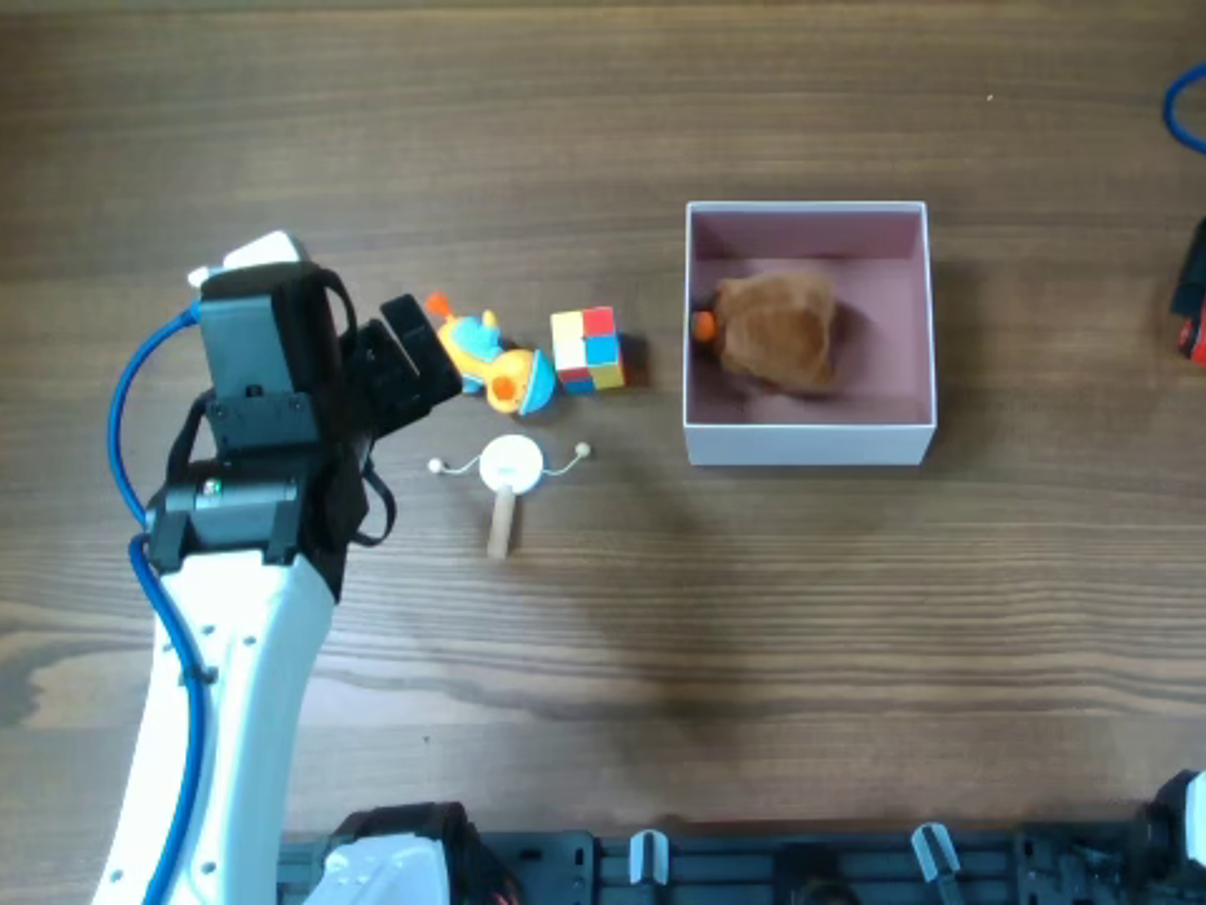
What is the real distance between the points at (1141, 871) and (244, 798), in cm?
53.4
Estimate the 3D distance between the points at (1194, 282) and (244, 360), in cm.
59.8
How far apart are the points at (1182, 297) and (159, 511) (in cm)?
64.0
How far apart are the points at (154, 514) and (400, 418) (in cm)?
18.6
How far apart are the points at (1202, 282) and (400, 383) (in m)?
0.532
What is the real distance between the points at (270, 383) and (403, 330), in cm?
15.9
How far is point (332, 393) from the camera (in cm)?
62.9
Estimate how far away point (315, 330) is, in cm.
57.2
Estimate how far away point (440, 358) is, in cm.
70.8
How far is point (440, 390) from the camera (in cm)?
71.5
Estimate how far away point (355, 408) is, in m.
0.635
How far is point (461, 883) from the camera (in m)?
0.705
